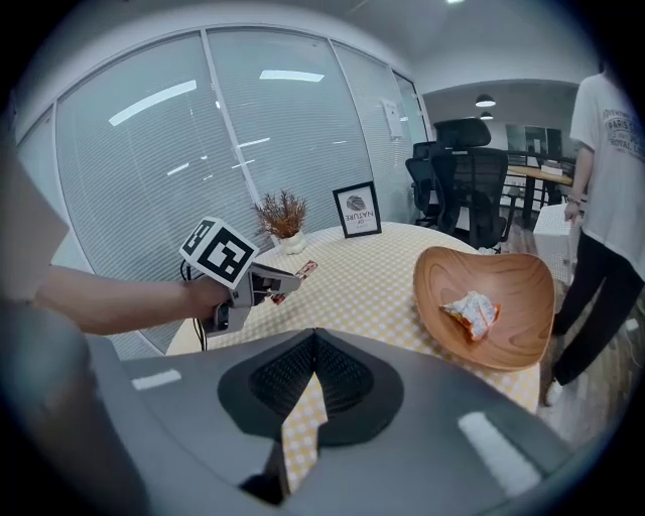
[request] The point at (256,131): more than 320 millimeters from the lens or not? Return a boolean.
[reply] true
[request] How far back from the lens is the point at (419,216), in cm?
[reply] about 206 centimeters
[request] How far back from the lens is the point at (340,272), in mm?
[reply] about 440 millimeters
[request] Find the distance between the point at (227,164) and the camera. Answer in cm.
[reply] about 68 centimeters
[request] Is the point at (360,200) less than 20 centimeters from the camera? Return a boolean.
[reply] false
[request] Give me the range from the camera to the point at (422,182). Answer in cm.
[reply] about 138 centimeters
